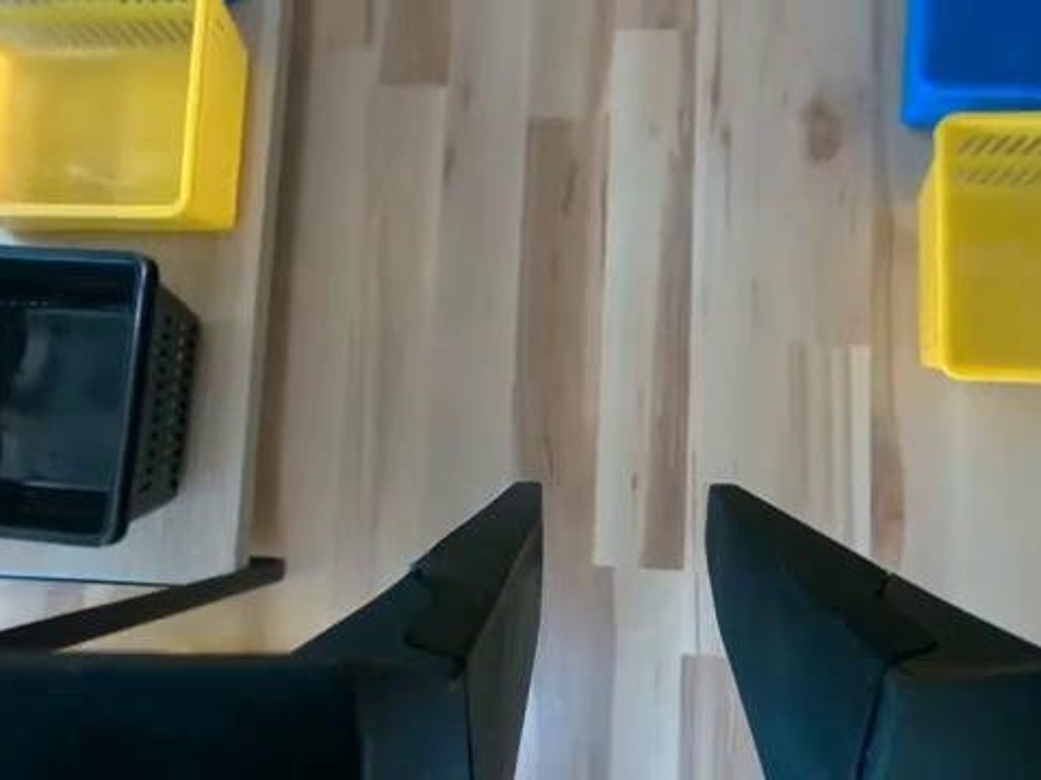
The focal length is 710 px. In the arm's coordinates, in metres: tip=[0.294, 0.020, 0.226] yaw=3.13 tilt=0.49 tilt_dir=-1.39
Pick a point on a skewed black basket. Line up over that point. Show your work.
Skewed black basket: pixel (35, 339)
Spot straight below the gripper: (645, 499)
Gap right in the image: about -0.304 m
Gap up in the image: about 0.079 m
Image right, in the arm's axes = (cos(yaw), sin(yaw)) = (cos(3.13), sin(3.13)) = (-1.000, 0.012)
Image up, in the arm's axes = (-sin(yaw), cos(yaw)) = (-0.012, -1.000)
Move = gap right * image right + gap up * image up = -0.304 * (-1.000, 0.012) + 0.079 * (-0.012, -1.000) = (0.303, -0.083) m
New position = tip + move = (0.294, 0.020) + (0.303, -0.083) = (0.597, -0.063) m
Distance to move = sqrt(0.303^2 + (-0.083)^2) = 0.314 m
Lined up already (within 0.02 m)? 0.314 >= 0.02, so no
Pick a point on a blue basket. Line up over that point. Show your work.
Blue basket: pixel (1005, 55)
Spot straight below the gripper: (645, 499)
Gap right in the image: about 0.183 m
Gap up in the image: about 0.222 m
Image right, in the arm's axes = (cos(yaw), sin(yaw)) = (cos(3.13), sin(3.13)) = (-1.000, 0.012)
Image up, in the arm's axes = (-sin(yaw), cos(yaw)) = (-0.012, -1.000)
Move = gap right * image right + gap up * image up = 0.183 * (-1.000, 0.012) + 0.222 * (-0.012, -1.000) = (-0.186, -0.220) m
New position = tip + move = (0.294, 0.020) + (-0.186, -0.220) = (0.108, -0.200) m
Distance to move = sqrt((-0.186)^2 + (-0.220)^2) = 0.288 m
Lined up already (within 0.02 m)? 0.288 >= 0.02, so no
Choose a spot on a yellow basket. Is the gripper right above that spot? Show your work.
Yellow basket: pixel (59, 105)
Spot straight below the gripper: (645, 499)
Gap right in the image: about -0.294 m
Gap up in the image: about 0.199 m
Image right, in the arm's axes = (cos(yaw), sin(yaw)) = (cos(3.13), sin(3.13)) = (-1.000, 0.012)
Image up, in the arm's axes = (-sin(yaw), cos(yaw)) = (-0.012, -1.000)
Move = gap right * image right + gap up * image up = -0.294 * (-1.000, 0.012) + 0.199 * (-0.012, -1.000) = (0.292, -0.203) m
New position = tip + move = (0.294, 0.020) + (0.292, -0.203) = (0.586, -0.183) m
Distance to move = sqrt(0.292^2 + (-0.203)^2) = 0.356 m
Lined up (within 0.02 m)? 0.356 >= 0.02, so no
